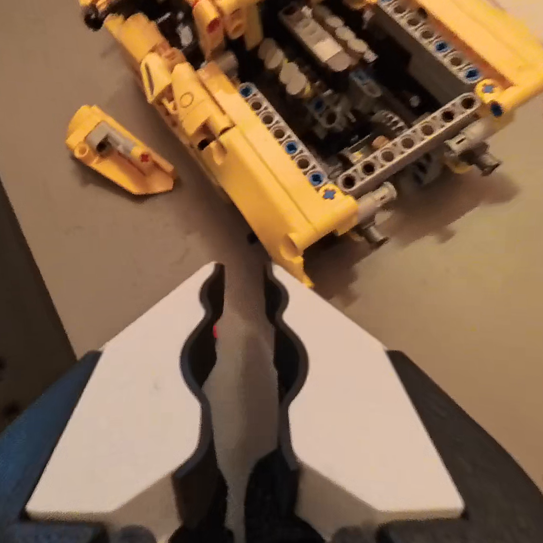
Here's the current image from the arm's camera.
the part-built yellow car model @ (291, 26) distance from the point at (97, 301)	14.2 cm
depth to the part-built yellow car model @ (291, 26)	17.3 cm
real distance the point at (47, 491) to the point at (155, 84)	16.2 cm
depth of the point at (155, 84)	18.0 cm
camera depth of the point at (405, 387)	8.5 cm
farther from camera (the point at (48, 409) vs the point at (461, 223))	the point at (461, 223)
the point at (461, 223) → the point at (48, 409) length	17.0 cm
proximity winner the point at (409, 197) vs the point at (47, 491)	the point at (47, 491)
